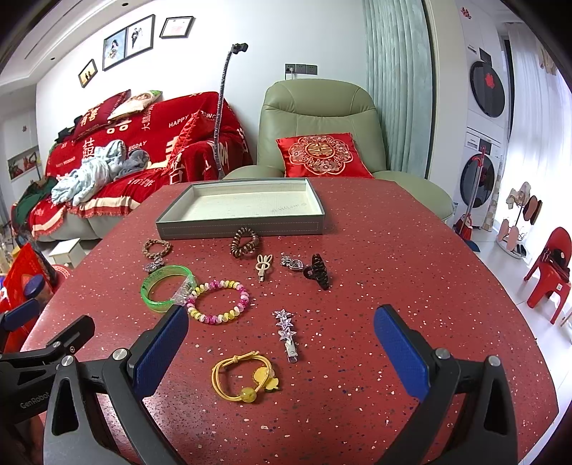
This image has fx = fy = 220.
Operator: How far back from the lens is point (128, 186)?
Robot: 1000 millimeters.
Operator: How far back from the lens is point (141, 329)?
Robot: 200 millimeters.
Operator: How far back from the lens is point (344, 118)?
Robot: 1139 millimeters.
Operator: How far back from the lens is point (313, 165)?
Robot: 918 millimeters.
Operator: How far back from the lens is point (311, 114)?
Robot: 1151 millimeters.
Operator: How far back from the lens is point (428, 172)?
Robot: 1015 millimeters.
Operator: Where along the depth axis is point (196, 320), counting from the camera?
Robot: 218 millimeters.
